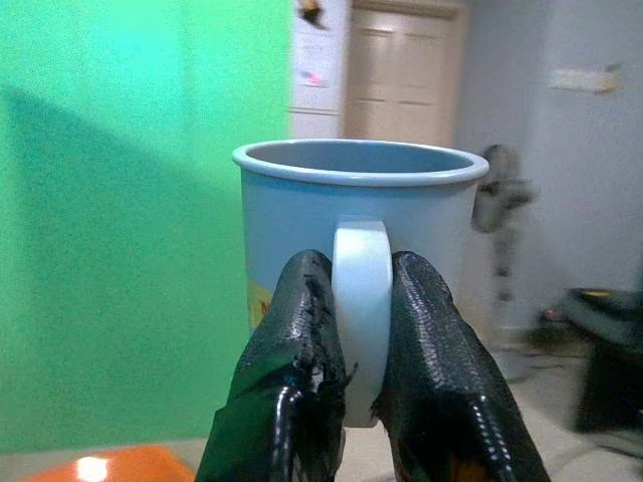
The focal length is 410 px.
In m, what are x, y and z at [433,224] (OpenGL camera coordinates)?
(0.029, 0.004, -0.107)

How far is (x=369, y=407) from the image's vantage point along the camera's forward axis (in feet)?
0.272

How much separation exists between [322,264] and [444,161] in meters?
0.084

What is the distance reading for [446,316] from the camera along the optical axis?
0.219ft

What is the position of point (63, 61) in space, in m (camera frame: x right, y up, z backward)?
(-0.193, 0.132, -0.302)

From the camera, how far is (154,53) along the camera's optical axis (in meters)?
0.311

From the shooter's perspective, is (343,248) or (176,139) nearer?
(343,248)

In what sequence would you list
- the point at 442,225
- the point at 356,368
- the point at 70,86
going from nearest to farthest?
the point at 356,368
the point at 442,225
the point at 70,86

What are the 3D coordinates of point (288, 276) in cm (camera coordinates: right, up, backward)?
(-0.7, -0.7, -8.0)

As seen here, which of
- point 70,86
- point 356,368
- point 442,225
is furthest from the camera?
point 70,86

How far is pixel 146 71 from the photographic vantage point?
1.026ft

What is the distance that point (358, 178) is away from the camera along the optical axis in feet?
0.309

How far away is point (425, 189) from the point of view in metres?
0.100

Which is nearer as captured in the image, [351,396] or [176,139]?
[351,396]

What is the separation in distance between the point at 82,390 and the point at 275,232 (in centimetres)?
35.0

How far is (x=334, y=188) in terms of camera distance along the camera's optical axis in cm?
9.8

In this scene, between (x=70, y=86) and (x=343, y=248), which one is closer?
(x=343, y=248)

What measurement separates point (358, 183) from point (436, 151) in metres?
0.069

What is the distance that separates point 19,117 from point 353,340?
346 mm

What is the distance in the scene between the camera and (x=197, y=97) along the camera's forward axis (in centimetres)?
32.3

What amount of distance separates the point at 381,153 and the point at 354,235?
9.0 centimetres

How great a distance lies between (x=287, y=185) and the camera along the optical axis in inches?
4.08
